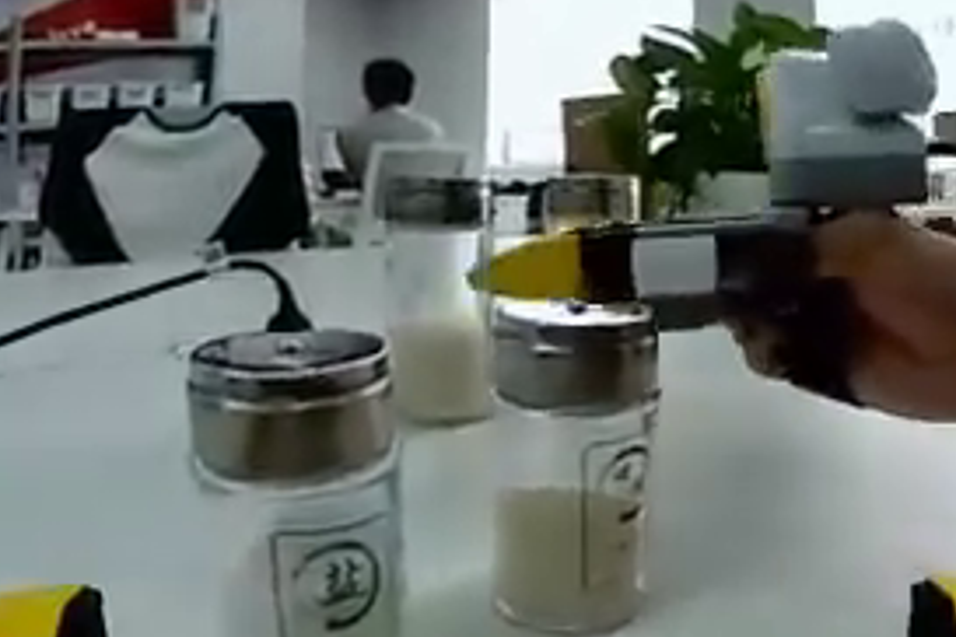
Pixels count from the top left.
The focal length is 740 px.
**Question:** The seasoning bottle at (579, 365) less wide than 21 millimeters?
**Answer:** No

**Question:** What's the as-the-crow-flies distance from the seasoning bottle at (579, 365) to the green plant at (688, 120) in millimeters? Number only.
**Answer:** 859

**Question:** What's the distance from my viewpoint to the green plant at (688, 120) in millimeters? Number only.
**Answer:** 978

